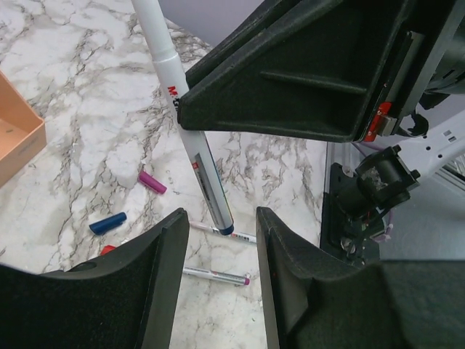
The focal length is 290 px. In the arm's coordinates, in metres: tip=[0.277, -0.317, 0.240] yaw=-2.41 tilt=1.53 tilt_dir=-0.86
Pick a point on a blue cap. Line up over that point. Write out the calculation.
Blue cap: at (100, 227)
Spot straight below the gripper: (145, 308)
Offset right in the image ~ -0.067 m
Offset up in the image ~ 0.078 m
Image right, in the arm's axes = (cos(yaw), sin(yaw)) = (cos(-2.41), sin(-2.41)) = (-0.744, -0.668)
Image up, in the arm's axes = (-sin(yaw), cos(yaw)) = (0.668, -0.744)
Move = offset right * image right + offset up * image up = -0.067 * (-0.744, -0.668) + 0.078 * (0.668, -0.744) = (0.102, -0.013) m
New position = tip + move = (0.277, -0.317) + (0.102, -0.013) = (0.379, -0.330) m
Length of the move = sqrt(0.102**2 + (-0.013)**2) = 0.103 m
Already lined up (within 0.02 m)? 0.103 >= 0.02, so no
